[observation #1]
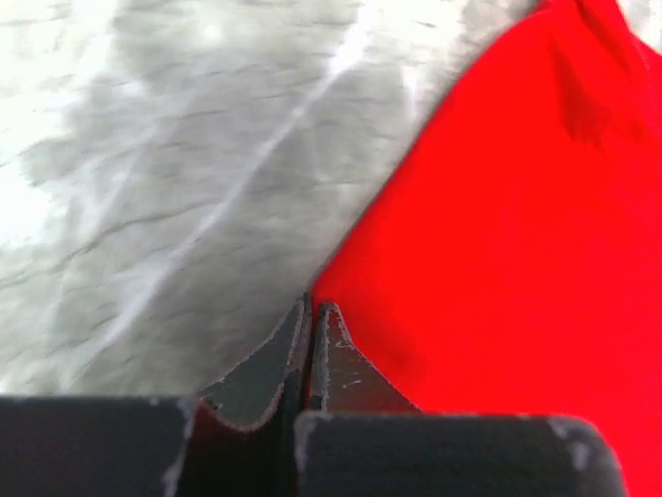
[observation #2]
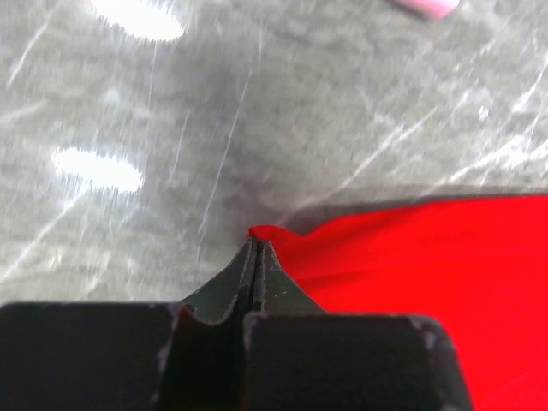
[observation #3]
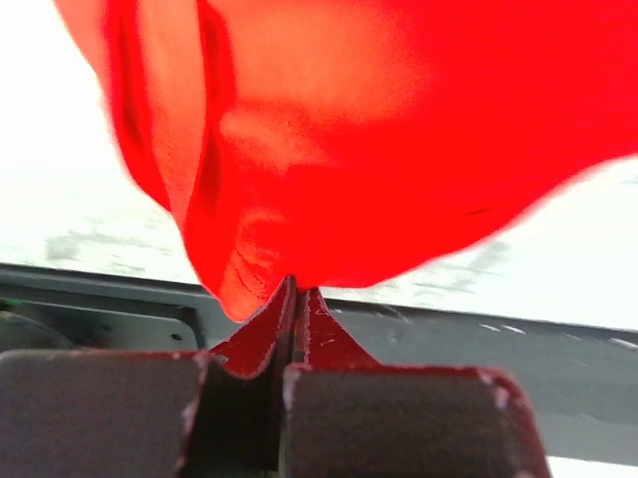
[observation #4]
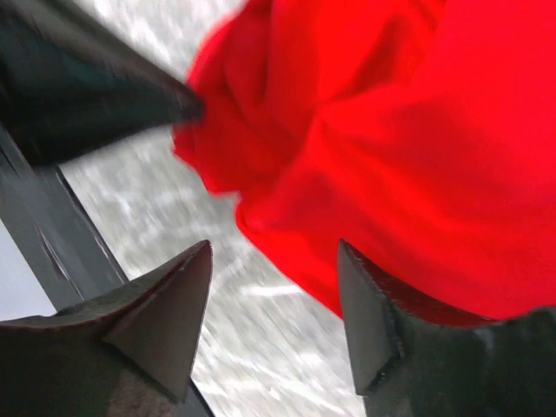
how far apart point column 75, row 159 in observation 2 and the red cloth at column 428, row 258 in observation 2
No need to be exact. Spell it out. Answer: Twenty-three centimetres
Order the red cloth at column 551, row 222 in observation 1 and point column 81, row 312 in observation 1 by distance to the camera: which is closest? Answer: Point column 81, row 312 in observation 1
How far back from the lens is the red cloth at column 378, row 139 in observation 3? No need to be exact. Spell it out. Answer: Fourteen centimetres
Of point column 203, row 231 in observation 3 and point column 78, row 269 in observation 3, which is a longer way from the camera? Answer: Point column 78, row 269 in observation 3
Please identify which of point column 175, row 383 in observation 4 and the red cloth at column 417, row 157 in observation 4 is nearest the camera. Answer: Point column 175, row 383 in observation 4
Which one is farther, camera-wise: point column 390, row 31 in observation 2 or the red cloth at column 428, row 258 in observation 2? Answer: The red cloth at column 428, row 258 in observation 2
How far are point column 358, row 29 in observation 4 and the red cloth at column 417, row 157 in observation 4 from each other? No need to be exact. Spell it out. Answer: Six centimetres
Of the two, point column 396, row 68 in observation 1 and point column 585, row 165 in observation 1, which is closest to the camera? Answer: Point column 396, row 68 in observation 1
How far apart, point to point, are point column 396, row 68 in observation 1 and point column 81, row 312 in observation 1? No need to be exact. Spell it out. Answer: Eleven centimetres
